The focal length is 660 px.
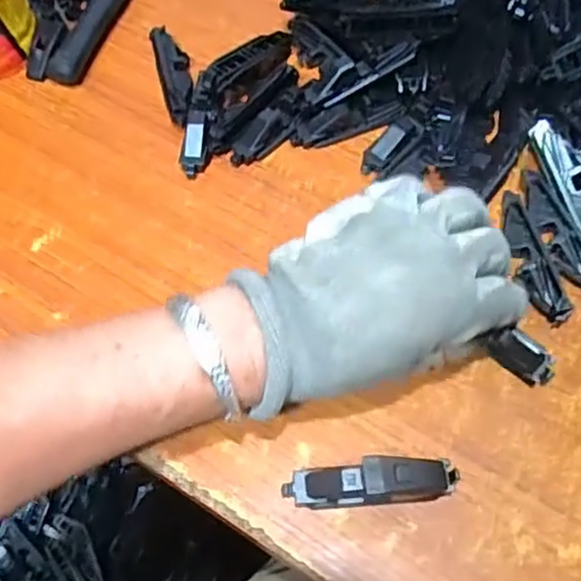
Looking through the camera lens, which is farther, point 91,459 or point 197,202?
point 197,202

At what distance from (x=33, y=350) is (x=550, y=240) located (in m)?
0.28

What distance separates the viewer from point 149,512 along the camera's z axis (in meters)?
0.73

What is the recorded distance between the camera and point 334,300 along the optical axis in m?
0.29

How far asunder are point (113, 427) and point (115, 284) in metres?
0.12

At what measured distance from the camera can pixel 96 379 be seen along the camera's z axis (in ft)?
0.88

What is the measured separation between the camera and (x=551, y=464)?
0.33m

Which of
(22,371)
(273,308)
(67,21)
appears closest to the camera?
(22,371)

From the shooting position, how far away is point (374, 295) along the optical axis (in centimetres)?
28.9

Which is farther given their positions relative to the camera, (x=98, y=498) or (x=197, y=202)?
(x=98, y=498)

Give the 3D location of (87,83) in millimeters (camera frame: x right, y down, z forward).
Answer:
(-139, -141, 454)

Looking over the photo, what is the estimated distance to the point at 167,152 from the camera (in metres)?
0.43

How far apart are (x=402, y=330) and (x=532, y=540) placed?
12.3 cm

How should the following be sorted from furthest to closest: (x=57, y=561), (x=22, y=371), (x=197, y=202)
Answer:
(x=57, y=561) > (x=197, y=202) > (x=22, y=371)

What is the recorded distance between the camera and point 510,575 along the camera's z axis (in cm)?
30.3

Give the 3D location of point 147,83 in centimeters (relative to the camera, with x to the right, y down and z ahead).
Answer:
(-9.9, -14.1, 45.6)

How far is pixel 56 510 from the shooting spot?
69.9 cm

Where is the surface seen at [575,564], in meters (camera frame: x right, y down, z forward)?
(0.132, 0.127, 0.305)

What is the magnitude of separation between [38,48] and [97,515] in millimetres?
480

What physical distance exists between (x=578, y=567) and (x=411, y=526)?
77 millimetres

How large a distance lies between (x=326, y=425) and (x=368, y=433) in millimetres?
22

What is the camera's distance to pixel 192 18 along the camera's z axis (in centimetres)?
48.0

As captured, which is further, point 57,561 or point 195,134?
point 57,561
